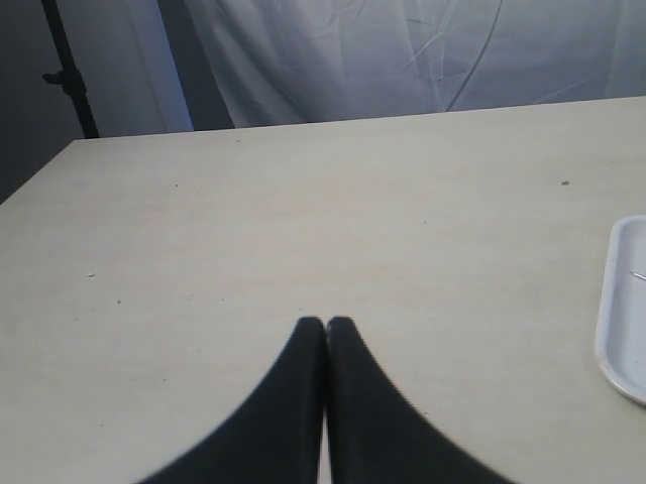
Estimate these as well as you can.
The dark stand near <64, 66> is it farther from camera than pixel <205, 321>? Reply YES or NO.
YES

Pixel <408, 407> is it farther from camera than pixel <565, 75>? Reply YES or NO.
NO

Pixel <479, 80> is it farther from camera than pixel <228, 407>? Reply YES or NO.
YES

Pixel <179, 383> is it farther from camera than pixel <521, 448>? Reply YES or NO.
YES

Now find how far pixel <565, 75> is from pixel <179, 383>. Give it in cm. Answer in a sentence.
My estimate is 71 cm.

